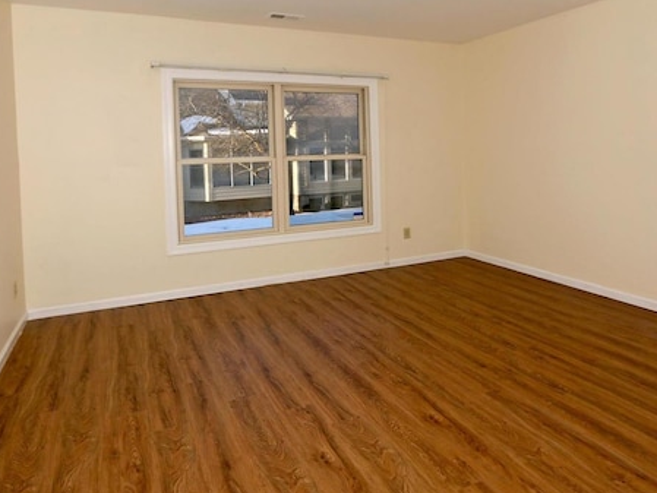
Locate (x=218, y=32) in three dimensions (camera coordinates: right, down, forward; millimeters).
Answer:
(-942, -1830, 4652)

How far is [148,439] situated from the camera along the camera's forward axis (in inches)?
91.8

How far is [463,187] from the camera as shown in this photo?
6.02m

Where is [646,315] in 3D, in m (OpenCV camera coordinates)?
(2.34, 0.51, 3.92)

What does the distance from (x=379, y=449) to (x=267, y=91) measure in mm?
3710

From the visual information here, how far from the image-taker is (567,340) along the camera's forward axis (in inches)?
136

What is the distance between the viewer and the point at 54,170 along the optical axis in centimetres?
419

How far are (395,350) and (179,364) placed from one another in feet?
4.37

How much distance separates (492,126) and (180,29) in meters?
3.15

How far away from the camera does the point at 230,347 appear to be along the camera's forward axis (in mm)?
3470

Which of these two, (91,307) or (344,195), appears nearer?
(91,307)

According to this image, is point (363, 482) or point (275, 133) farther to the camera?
point (275, 133)

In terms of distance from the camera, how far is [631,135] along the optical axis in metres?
4.08

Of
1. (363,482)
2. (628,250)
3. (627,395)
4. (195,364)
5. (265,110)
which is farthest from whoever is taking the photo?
(265,110)

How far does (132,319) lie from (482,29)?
4105 millimetres

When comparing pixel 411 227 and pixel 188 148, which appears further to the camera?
pixel 411 227

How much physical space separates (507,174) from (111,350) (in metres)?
4.01

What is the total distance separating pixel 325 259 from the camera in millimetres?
5385

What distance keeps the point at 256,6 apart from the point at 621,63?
2.81m

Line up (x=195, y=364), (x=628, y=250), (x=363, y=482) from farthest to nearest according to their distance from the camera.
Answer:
(x=628, y=250) > (x=195, y=364) > (x=363, y=482)

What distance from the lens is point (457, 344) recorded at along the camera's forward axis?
3.42 meters

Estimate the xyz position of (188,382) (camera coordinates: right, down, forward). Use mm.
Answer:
(-776, 753, 2932)

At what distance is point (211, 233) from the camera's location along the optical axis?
16.1 feet
